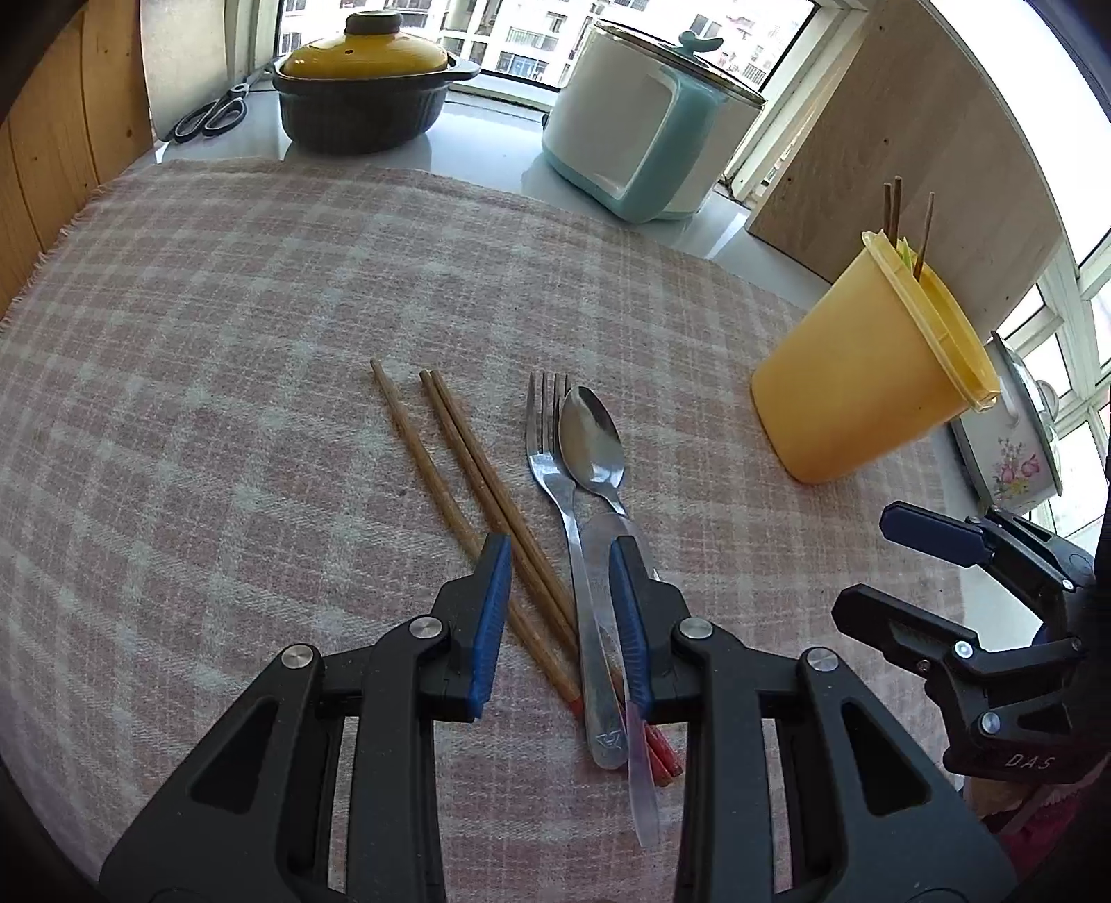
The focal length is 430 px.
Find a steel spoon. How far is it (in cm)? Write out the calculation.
Location: (594, 445)
Edge pixels: (572, 388), (608, 502)
Span in the image = sqrt((608 - 572)^2 + (502 - 388)^2) = 120 px
Actual span ≈ 5.7 cm
Depth = focal length * actual span / span in the image = 430 * 5.7 / 120 = 20.4 cm
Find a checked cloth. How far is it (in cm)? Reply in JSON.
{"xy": [242, 348], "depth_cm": 17.1}
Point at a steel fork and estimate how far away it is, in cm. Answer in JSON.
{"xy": [548, 452], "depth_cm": 20.1}
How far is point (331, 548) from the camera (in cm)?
15.0
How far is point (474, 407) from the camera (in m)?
0.200
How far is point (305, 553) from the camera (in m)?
0.145
